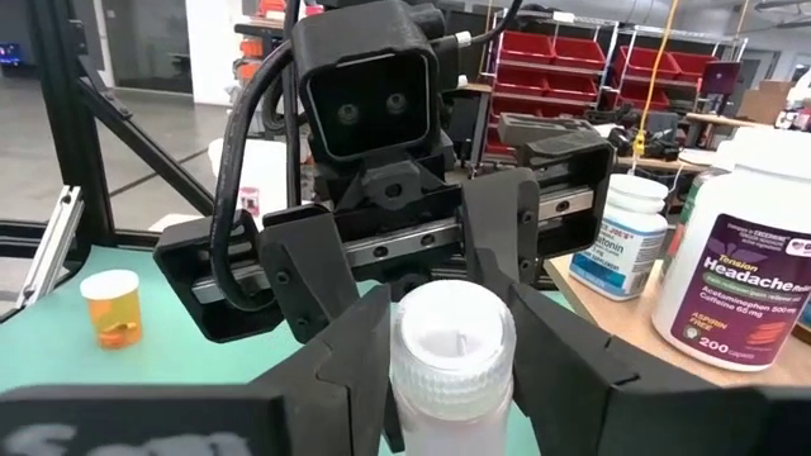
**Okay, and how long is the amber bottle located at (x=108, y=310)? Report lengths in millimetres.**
around 76 mm

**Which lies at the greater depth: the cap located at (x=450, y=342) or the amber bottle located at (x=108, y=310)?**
the amber bottle

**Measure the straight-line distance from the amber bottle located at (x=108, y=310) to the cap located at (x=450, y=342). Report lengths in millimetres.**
around 415 mm

